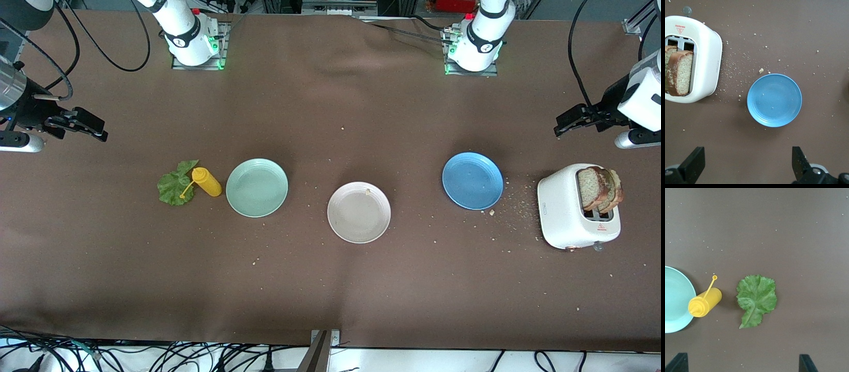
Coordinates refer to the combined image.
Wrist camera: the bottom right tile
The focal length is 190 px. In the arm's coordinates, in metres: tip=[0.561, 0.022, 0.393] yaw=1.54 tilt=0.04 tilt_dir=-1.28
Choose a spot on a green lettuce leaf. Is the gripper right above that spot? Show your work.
Green lettuce leaf: at (756, 298)
Spot straight below the gripper: (757, 293)
Error right in the image ≈ -0.003 m
Error up in the image ≈ -0.016 m
Image right, in the arm's axes = (cos(yaw), sin(yaw)) = (cos(1.54), sin(1.54)) = (0.031, 1.000)
Image up, in the arm's axes = (-sin(yaw), cos(yaw)) = (-1.000, 0.031)
Move = error right × image right + error up × image up = -0.003 × (0.031, 1.000) + (-0.016) × (-1.000, 0.031) = (0.016, -0.003) m
Goal = tip + move = (0.561, 0.022) + (0.016, -0.003) = (0.577, 0.019) m
Distance to move = √(0.016² + (-0.003)²) = 0.016 m
Lined up (within 0.02 m)? 0.016 < 0.02, so yes
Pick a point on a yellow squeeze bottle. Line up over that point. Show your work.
Yellow squeeze bottle: at (705, 302)
Spot straight below the gripper: (757, 293)
Error right in the image ≈ -0.112 m
Error up in the image ≈ 0.000 m
Image right, in the arm's axes = (cos(yaw), sin(yaw)) = (cos(1.54), sin(1.54)) = (0.031, 1.000)
Image up, in the arm's axes = (-sin(yaw), cos(yaw)) = (-1.000, 0.031)
Move = error right × image right + error up × image up = -0.112 × (0.031, 1.000) + 0.000 × (-1.000, 0.031) = (-0.003, -0.112) m
Goal = tip + move = (0.561, 0.022) + (-0.003, -0.112) = (0.558, -0.090) m
Distance to move = √((-0.003)² + (-0.112)²) = 0.112 m
Lined up to begin with (within 0.02 m)? 0.112 ≥ 0.02, so no
